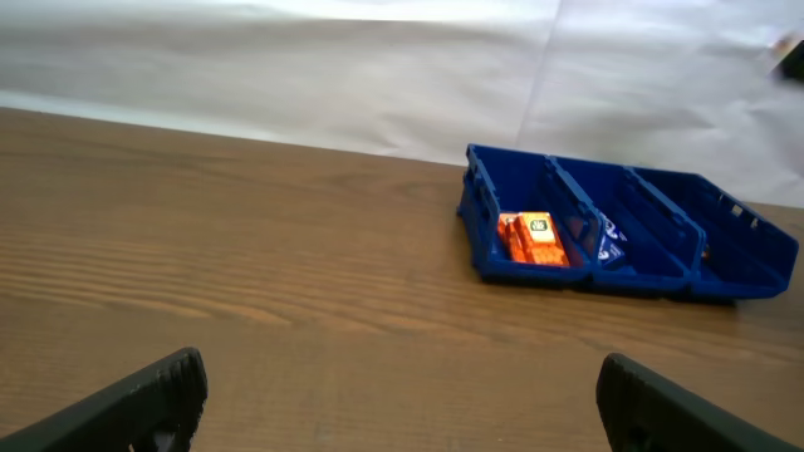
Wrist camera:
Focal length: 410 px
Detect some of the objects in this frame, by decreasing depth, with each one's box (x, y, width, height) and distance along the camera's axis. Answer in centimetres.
- blue snack packet: [598, 212, 29, 58], 42.4 cm
- orange snack packet: [514, 212, 55, 54], 39.9 cm
- blue plastic bin: [459, 144, 339, 155], 38.2 cm

